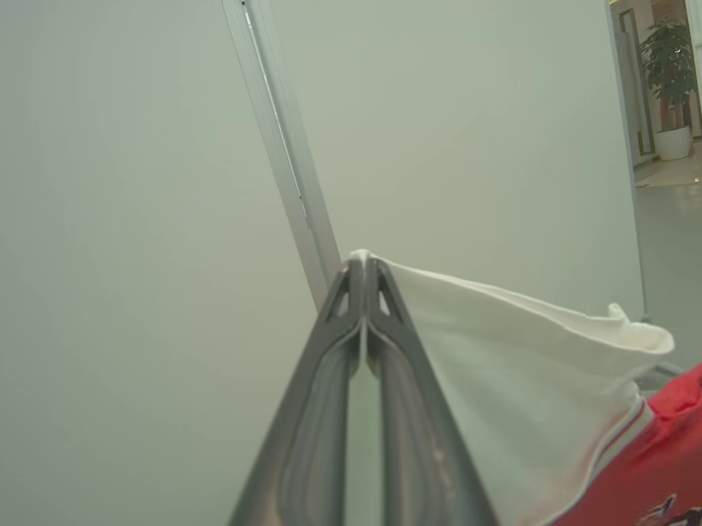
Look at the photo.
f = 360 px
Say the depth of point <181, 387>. Estimated at 53.8 cm.
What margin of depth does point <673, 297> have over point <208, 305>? It's 99.7 cm farther away.
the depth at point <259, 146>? 55.8 cm from the camera.
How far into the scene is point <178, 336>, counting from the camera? Close to 53.0 cm.
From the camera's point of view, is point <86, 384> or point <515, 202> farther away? Point <515, 202> is further.
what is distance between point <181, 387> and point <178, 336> 7.9 cm or so.
